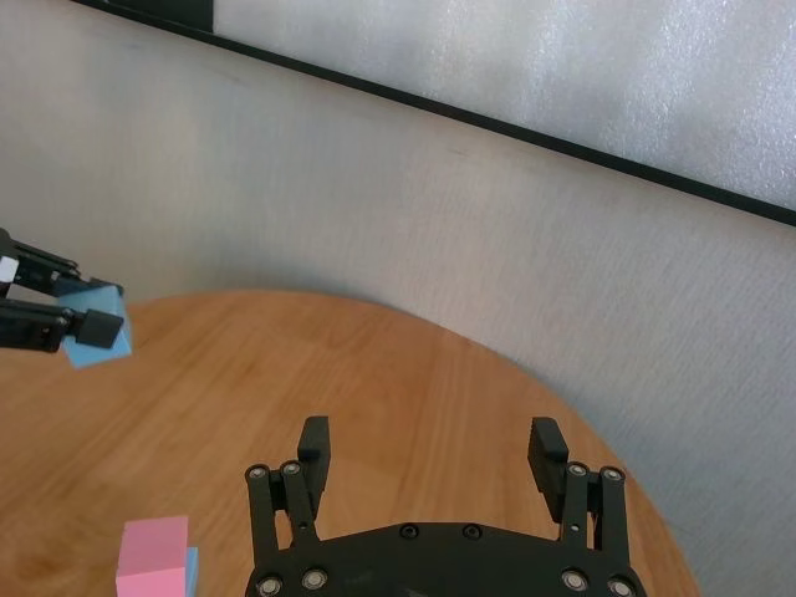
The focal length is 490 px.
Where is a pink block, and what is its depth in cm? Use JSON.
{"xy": [153, 554], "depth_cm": 24.1}
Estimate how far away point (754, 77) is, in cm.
36.6
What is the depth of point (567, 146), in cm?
43.4
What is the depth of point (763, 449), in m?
0.48
